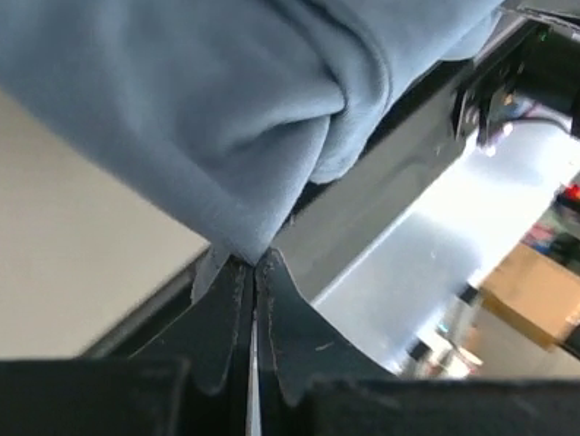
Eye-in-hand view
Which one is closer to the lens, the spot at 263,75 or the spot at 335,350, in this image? the spot at 335,350
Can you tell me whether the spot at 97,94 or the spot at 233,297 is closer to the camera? the spot at 233,297
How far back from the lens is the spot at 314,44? about 19.1 centimetres
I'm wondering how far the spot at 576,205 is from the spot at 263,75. about 460.7 centimetres
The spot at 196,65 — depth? about 18.7 centimetres
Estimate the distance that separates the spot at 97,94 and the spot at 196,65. about 3.6 centimetres
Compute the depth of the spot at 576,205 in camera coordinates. about 429.0 centimetres
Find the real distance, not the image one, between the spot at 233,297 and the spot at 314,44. about 11.3 centimetres
